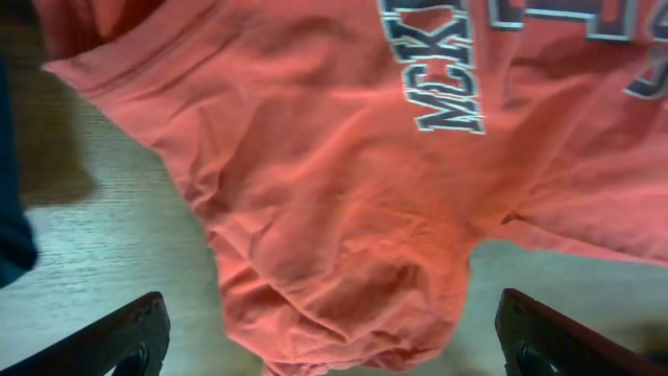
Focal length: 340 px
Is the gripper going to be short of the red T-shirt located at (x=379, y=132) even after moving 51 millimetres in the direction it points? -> Yep.
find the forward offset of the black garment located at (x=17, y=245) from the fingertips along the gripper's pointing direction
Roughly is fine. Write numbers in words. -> Sixty-eight millimetres.
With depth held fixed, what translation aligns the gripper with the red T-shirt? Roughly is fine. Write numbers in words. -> Right: twenty-seven millimetres; up: thirteen millimetres.
